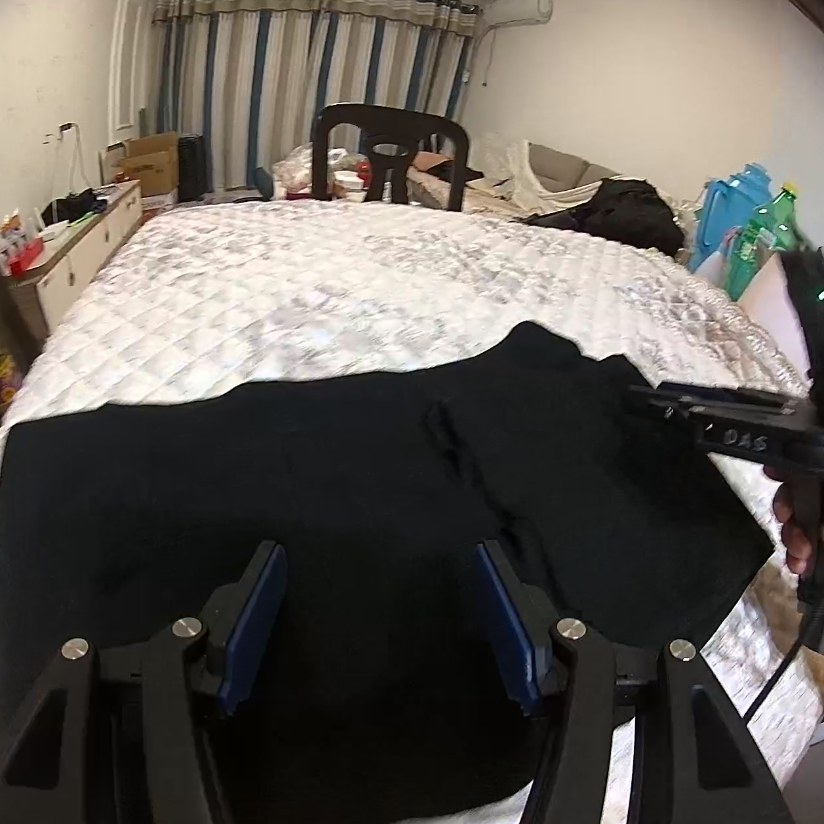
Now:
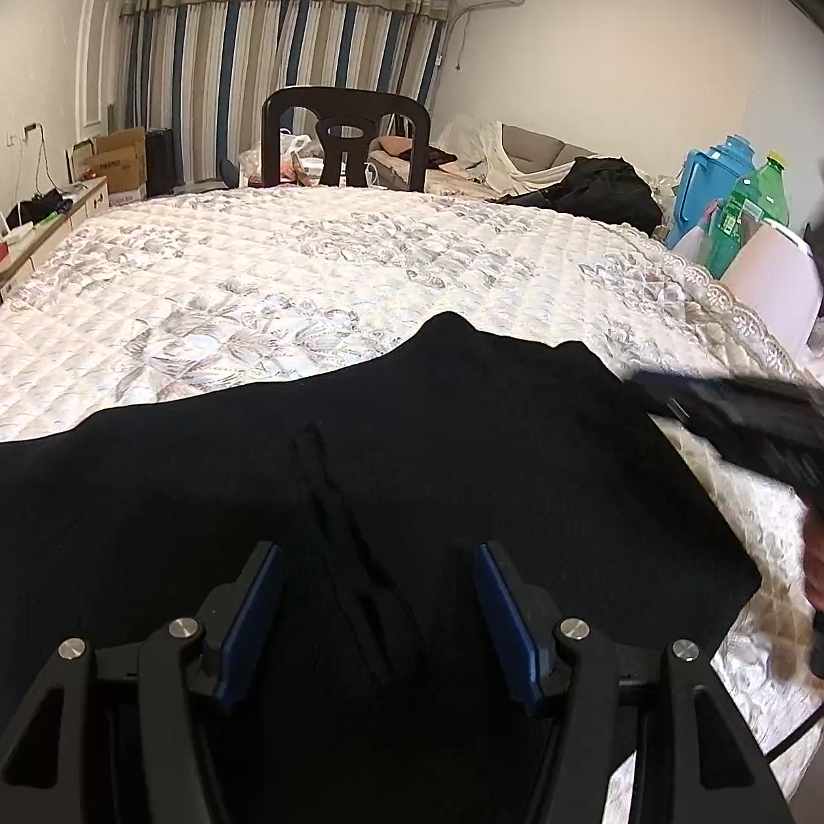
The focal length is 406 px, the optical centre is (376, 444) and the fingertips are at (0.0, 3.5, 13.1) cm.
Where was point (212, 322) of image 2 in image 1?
[319, 318]
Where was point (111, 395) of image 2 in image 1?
[239, 372]
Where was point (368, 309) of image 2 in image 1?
[451, 317]
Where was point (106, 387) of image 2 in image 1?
[230, 365]
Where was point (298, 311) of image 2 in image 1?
[393, 315]
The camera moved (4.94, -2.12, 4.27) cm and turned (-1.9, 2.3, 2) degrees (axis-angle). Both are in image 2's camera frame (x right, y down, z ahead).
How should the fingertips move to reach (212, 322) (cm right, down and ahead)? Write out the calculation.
Same point in image 1: (319, 318)
Lens distortion: too large to triangulate
Depth: about 23.9 cm
Right of the camera: about -10.6 cm
Down from the camera: about -7.8 cm
From the fingertips = (right, down, depth) - fingertips = (-10.6, -7.8, 23.9) - (0.0, 3.5, 13.1) = (-10.6, -11.3, 10.8) cm
Would the fingertips close on that exact spot? no
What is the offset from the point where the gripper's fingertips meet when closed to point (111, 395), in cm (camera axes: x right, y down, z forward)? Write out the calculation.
Same point in image 1: (239, 372)
Lens distortion: too large to triangulate
Depth: about 18.5 cm
Right of the camera: about -14.3 cm
Down from the camera: about -2.6 cm
From the fingertips = (right, down, depth) - fingertips = (-14.3, -2.6, 18.5) - (0.0, 3.5, 13.1) = (-14.3, -6.1, 5.4) cm
Would the fingertips close on that exact spot? no
